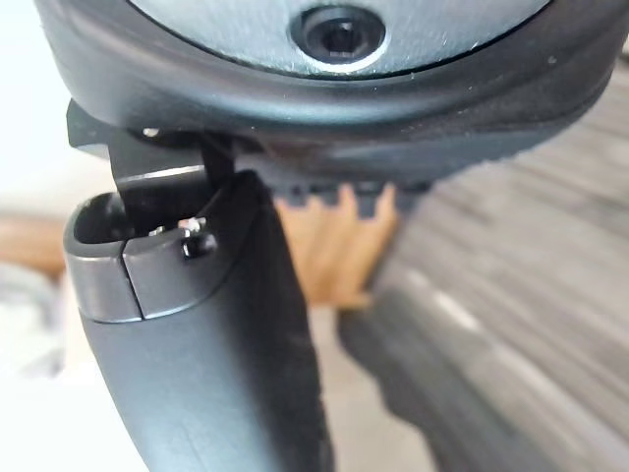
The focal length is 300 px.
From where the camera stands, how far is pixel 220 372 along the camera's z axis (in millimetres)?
63

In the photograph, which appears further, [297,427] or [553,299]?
[553,299]

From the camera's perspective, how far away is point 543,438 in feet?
1.838

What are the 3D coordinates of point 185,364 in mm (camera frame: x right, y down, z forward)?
(-28, 26, 61)

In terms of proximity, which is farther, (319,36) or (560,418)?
(560,418)

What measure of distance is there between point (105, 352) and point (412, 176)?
0.078 meters

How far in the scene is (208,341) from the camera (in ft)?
0.198

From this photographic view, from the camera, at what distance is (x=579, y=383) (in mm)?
529

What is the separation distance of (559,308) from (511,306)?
81mm

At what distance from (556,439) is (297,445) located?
0.723m

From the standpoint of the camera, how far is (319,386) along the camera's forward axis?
8.6 centimetres

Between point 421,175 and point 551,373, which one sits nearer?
point 421,175

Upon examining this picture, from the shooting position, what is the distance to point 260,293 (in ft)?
0.219

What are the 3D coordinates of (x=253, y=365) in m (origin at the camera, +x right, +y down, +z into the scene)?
(-0.015, 0.028, 0.065)

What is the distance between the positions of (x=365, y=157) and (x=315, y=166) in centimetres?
1.2

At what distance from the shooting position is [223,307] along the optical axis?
60 millimetres

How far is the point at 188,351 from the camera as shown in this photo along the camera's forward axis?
60 mm

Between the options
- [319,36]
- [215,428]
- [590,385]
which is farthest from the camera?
[590,385]

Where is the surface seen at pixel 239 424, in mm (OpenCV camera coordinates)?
(-18, 41, 67)

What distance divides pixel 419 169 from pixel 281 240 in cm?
3.7

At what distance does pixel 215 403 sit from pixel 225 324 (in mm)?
19

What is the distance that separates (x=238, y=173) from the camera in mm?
66

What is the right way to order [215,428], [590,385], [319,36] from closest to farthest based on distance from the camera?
1. [319,36]
2. [215,428]
3. [590,385]
